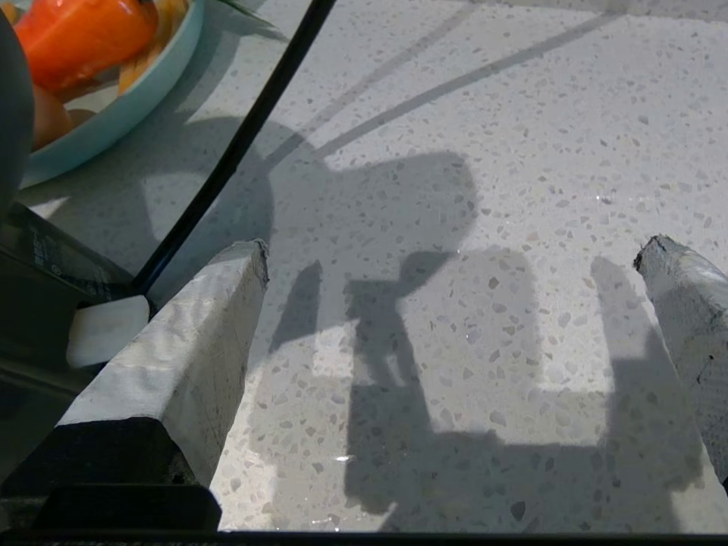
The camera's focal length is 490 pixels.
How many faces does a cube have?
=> six faces
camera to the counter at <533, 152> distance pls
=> The depth is 20.3 cm.
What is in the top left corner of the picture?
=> It is part of a light blue bowl or plate holding a bright orange-red item and other things.
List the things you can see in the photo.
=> gripper fingers, speckled countertop, blue dish with orange-red item, black cable, shadows
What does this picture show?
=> A gripper's two pale, wrapped fingers reach over a speckled light countertop covered in shadows, with a light blue dish of colourful items in the corner.
